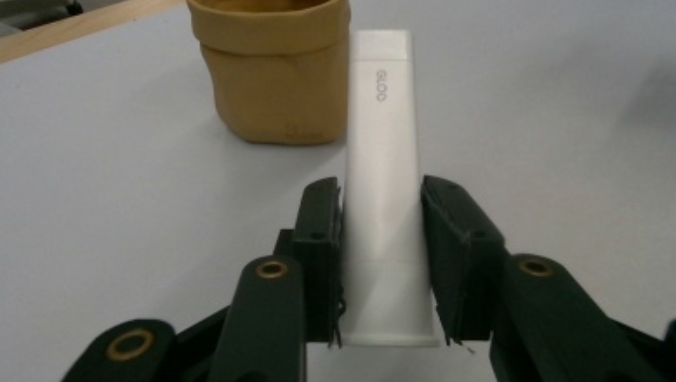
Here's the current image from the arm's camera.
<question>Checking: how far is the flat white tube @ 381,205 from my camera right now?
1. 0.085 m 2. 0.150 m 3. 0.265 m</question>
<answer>1. 0.085 m</answer>
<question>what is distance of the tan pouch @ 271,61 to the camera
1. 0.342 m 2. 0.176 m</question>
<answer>2. 0.176 m</answer>
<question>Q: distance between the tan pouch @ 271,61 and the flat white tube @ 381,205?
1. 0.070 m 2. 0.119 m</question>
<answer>2. 0.119 m</answer>
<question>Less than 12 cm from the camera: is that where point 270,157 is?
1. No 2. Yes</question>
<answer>1. No</answer>
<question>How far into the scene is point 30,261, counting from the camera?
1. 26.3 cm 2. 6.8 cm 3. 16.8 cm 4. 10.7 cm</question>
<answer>3. 16.8 cm</answer>
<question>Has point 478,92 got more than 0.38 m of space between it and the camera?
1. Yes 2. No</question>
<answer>2. No</answer>
